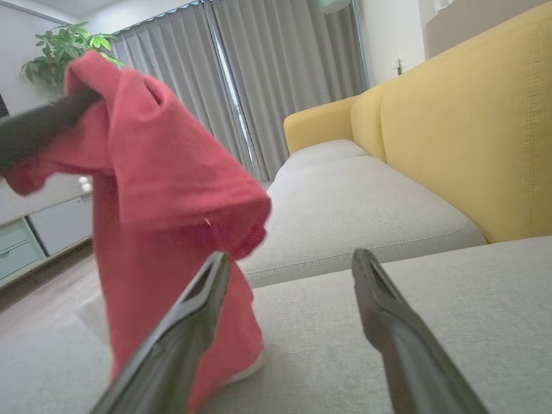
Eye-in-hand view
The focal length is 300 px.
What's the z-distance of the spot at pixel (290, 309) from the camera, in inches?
Somewhere near 14.2 inches.
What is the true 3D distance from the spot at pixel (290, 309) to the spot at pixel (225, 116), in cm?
~357.1 centimeters
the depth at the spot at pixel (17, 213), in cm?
About 234.7 centimeters from the camera.
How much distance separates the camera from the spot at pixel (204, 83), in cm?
About 361.3 centimeters.
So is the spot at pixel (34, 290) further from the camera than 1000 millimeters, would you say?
yes
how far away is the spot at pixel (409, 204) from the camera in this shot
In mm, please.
It's 678 millimeters away.
